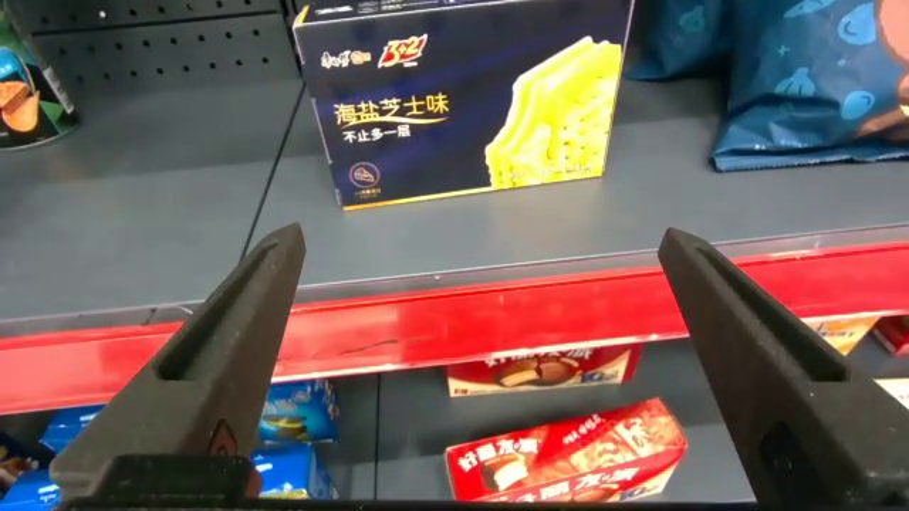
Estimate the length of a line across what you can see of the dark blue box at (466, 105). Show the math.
True span ≈ 17.1 cm
Endpoints: (314, 105), (615, 105)
Span in pixels = 615 - 314 = 301 px
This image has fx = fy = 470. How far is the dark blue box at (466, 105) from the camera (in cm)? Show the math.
Depth = focal length * true span / span in pixels = 470 * 17.1 / 301 = 26.7 cm
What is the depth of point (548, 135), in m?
0.278
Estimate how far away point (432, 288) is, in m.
0.241
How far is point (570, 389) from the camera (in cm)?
63.5
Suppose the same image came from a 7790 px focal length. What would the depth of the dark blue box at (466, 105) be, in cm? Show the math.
Depth = focal length * true span / span in pixels = 7790 * 17.1 / 301 = 442.6 cm
